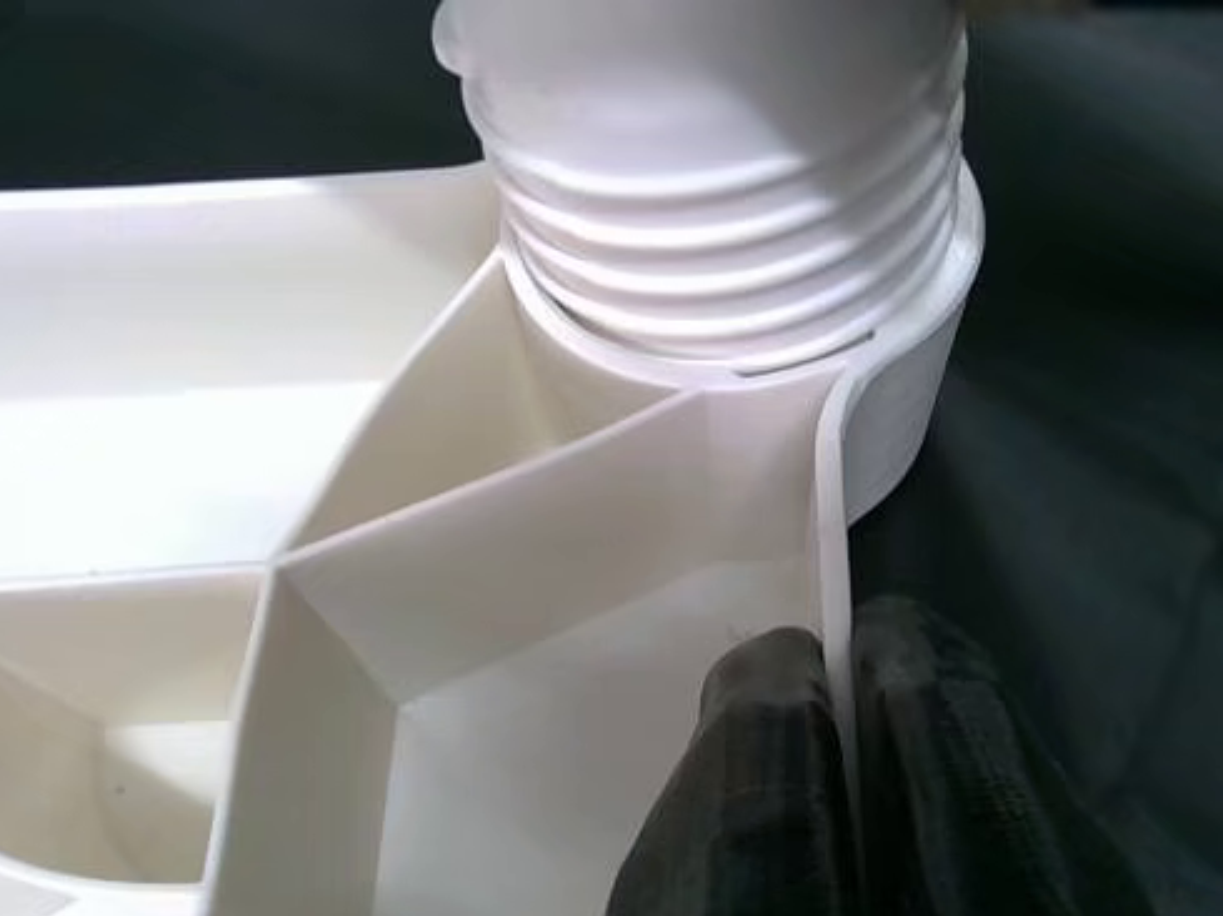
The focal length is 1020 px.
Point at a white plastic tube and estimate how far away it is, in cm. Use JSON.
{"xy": [731, 176], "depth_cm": 11.0}
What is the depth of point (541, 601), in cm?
14.6
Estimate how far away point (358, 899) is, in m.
0.132
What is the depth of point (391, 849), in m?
0.139
